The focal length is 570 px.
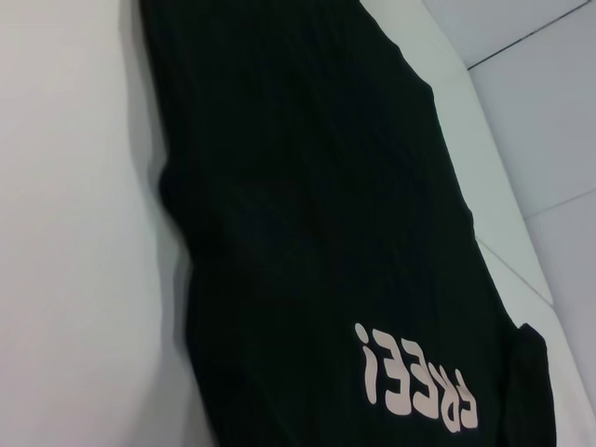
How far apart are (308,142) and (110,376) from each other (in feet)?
0.806

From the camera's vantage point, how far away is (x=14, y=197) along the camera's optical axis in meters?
0.194

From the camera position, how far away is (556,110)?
108.5 centimetres

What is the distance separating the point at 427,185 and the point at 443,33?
65.4 centimetres

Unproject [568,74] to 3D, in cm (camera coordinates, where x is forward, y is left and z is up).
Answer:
(109.0, -52.6, 29.0)

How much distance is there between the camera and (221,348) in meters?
0.236

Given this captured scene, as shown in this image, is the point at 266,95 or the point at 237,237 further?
the point at 266,95

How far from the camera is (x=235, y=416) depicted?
230mm

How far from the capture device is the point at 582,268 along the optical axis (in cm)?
96.2

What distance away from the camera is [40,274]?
190mm

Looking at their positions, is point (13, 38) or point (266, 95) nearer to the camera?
point (13, 38)

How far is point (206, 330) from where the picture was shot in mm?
237

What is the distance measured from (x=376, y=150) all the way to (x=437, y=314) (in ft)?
0.510

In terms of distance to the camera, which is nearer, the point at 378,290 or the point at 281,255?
the point at 281,255

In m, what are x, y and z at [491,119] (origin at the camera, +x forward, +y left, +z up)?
(1.166, -0.407, 0.220)

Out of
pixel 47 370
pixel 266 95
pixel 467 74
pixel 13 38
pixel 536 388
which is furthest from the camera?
pixel 467 74

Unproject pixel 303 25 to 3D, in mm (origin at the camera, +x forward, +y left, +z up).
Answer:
(487, -10, 172)

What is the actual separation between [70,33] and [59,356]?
144 mm

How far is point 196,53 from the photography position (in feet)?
1.059

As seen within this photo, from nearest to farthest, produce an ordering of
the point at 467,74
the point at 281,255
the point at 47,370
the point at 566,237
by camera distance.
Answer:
the point at 47,370, the point at 281,255, the point at 566,237, the point at 467,74

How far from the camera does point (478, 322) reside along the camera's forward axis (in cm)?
55.8

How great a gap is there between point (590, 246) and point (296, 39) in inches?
28.83

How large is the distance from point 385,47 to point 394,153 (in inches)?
7.48
